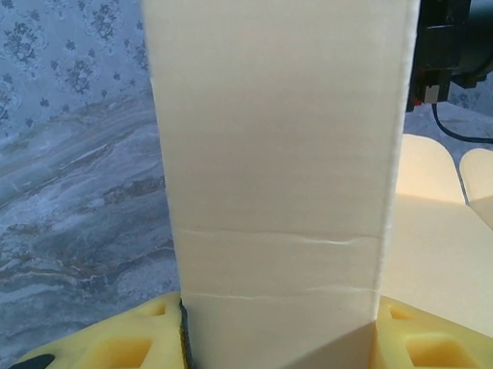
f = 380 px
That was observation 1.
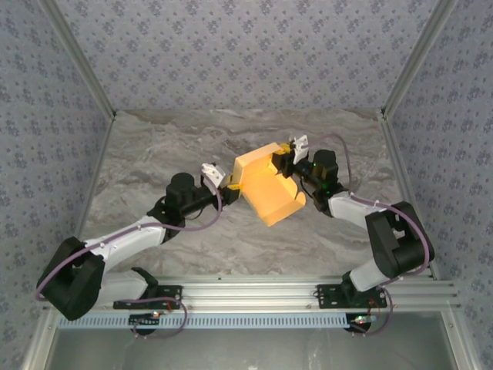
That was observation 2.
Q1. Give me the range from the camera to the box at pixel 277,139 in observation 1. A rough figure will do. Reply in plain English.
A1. Along the camera's viewing axis, the box at pixel 277,139 in observation 1 is 6 cm out.

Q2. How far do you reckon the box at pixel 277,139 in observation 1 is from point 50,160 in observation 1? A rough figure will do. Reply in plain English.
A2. The vector from the box at pixel 277,139 in observation 1 to point 50,160 in observation 1 has a length of 47 cm.

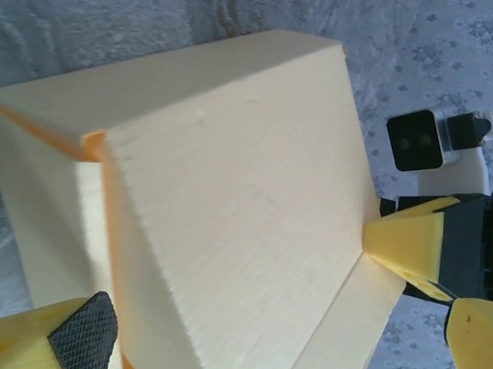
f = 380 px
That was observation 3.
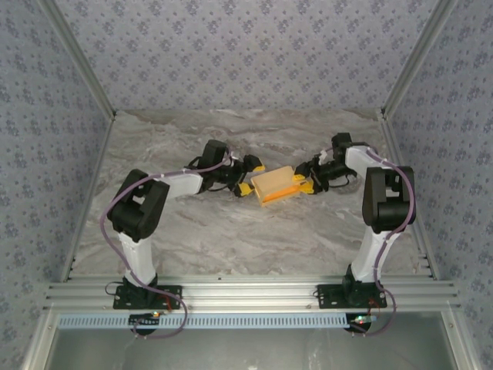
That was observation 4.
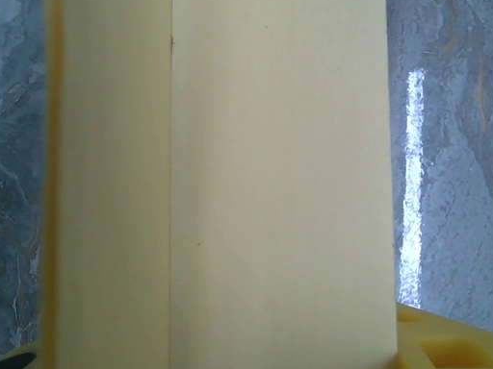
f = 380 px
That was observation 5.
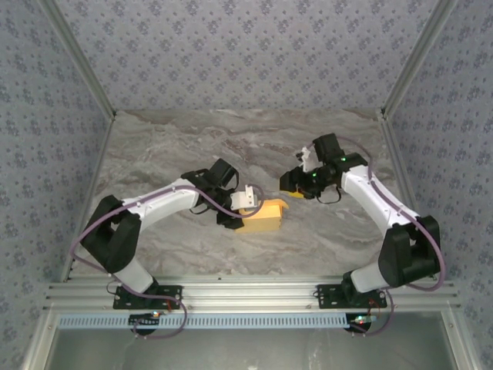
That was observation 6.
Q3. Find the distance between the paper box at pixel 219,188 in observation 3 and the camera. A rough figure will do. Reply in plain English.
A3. The camera is separated from the paper box at pixel 219,188 in observation 3 by 11 cm.

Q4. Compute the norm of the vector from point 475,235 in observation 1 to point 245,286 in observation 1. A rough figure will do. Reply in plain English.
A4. The distance separating point 475,235 in observation 1 and point 245,286 in observation 1 is roughly 17 cm.

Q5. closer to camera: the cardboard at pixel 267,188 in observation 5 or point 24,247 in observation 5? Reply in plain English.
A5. When the cardboard at pixel 267,188 in observation 5 and point 24,247 in observation 5 are compared by distance to the camera, the closer is the cardboard at pixel 267,188 in observation 5.

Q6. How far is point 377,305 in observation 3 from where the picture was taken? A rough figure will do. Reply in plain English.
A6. Judging by eye, point 377,305 in observation 3 is 20 cm from the camera.

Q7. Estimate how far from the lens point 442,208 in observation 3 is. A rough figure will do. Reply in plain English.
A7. Seen from the camera, point 442,208 in observation 3 lies at a depth of 18 cm.

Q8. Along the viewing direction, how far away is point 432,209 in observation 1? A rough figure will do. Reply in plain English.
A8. The estimated depth of point 432,209 in observation 1 from the camera is 21 cm.

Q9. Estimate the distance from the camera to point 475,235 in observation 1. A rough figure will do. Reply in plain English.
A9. Seen from the camera, point 475,235 in observation 1 lies at a depth of 19 cm.

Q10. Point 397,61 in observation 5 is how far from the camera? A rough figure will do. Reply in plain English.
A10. The range from the camera to point 397,61 in observation 5 is 17 cm.

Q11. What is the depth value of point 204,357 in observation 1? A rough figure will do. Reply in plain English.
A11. The camera sees point 204,357 in observation 1 at a depth of 8 cm.

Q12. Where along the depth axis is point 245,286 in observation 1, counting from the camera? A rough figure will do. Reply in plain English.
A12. In camera coordinates, point 245,286 in observation 1 has a depth of 7 cm.

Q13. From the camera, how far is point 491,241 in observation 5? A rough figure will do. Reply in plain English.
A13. The camera sees point 491,241 in observation 5 at a depth of 16 cm.

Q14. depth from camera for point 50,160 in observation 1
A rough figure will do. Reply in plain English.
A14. The picture puts point 50,160 in observation 1 at a depth of 46 cm.

